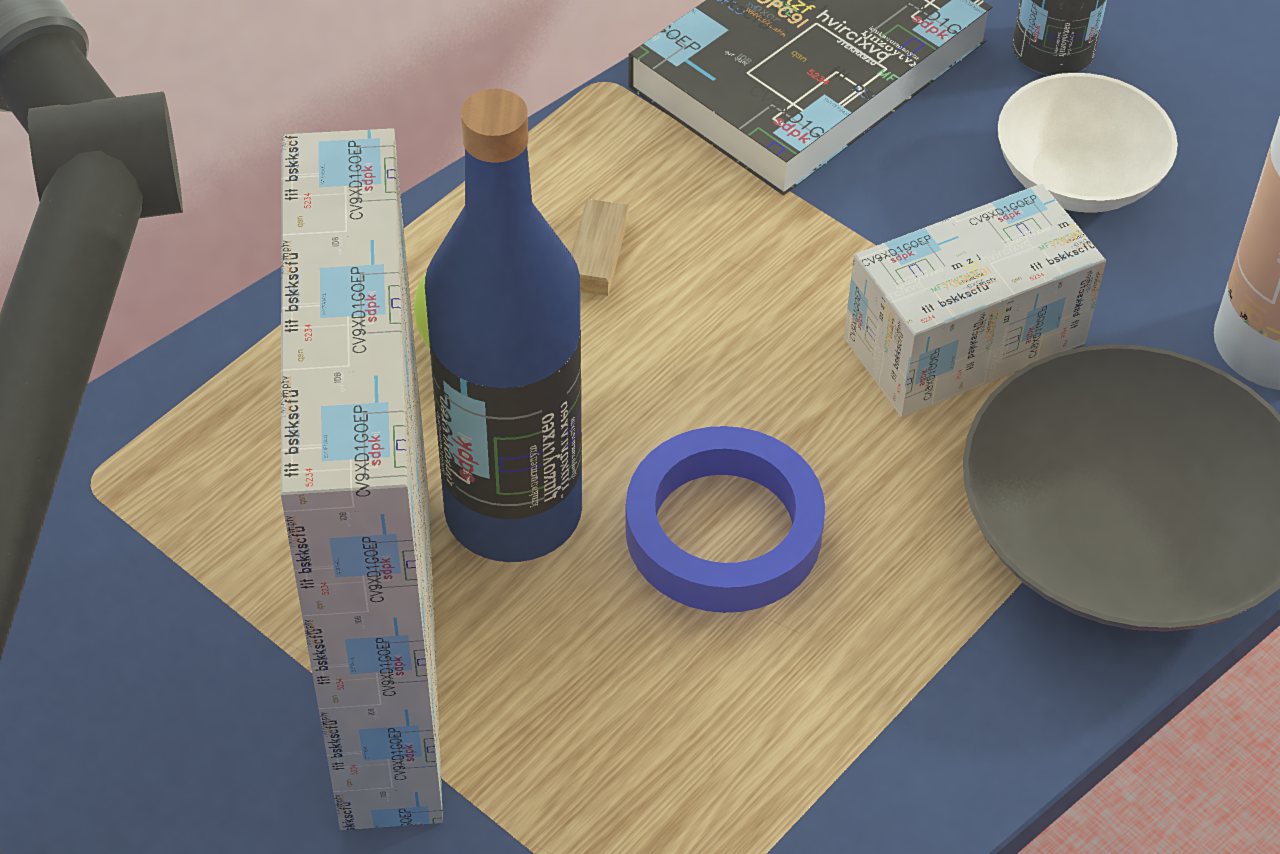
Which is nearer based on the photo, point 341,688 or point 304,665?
point 341,688

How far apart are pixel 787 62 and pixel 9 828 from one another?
0.661 metres

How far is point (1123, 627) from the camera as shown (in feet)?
4.037

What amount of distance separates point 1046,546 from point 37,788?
1.787 feet

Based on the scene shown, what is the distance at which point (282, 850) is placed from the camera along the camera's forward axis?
1.185m

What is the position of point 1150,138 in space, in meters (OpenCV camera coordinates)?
(0.313, -0.177, 1.468)

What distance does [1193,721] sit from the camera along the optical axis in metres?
2.110

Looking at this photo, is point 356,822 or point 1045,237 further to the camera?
point 1045,237

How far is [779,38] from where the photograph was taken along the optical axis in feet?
4.938

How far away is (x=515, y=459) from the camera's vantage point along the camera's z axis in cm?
122.1

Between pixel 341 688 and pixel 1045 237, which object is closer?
pixel 341 688

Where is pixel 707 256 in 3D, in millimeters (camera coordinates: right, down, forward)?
(40, -102, 1431)

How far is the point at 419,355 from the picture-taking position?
1.381m

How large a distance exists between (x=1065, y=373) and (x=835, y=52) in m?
0.285

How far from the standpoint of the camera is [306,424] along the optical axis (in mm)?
990

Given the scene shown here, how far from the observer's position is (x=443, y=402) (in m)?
1.210

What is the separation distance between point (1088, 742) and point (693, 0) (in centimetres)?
102.9
